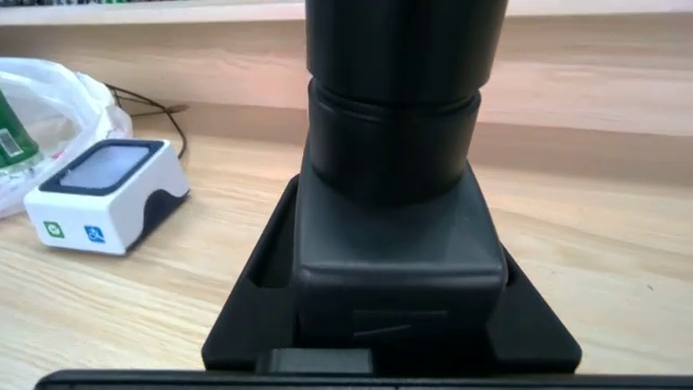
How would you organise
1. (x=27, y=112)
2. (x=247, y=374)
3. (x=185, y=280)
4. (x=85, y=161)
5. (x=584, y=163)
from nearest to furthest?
(x=247, y=374)
(x=185, y=280)
(x=85, y=161)
(x=584, y=163)
(x=27, y=112)

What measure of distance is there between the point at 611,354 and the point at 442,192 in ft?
0.757

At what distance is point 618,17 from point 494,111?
0.160 meters

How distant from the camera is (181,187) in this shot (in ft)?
1.262

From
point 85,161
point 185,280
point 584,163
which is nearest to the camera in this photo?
point 185,280

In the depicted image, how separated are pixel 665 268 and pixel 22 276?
0.532 meters

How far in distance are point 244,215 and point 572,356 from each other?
334mm

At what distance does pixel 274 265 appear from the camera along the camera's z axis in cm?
8.6

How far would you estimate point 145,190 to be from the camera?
0.334 m

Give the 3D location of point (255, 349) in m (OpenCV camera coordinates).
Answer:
(-0.016, 0.027, 0.064)

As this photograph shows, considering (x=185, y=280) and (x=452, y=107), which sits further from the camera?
(x=185, y=280)

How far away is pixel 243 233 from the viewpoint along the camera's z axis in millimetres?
339

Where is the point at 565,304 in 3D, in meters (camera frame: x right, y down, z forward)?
(0.156, 0.077, 0.252)

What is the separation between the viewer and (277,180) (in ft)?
1.359

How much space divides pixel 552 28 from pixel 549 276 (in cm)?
30.6

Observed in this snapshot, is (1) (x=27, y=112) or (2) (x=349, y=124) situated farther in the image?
(1) (x=27, y=112)

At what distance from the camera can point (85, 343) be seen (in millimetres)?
251

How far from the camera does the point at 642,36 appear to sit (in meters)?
0.388

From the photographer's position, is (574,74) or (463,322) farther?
(574,74)

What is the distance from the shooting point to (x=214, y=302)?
0.273 metres

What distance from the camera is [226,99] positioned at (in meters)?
0.647

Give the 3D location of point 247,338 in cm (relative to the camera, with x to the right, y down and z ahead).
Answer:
(-1.8, 2.6, 6.6)

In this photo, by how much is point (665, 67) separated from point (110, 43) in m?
0.860
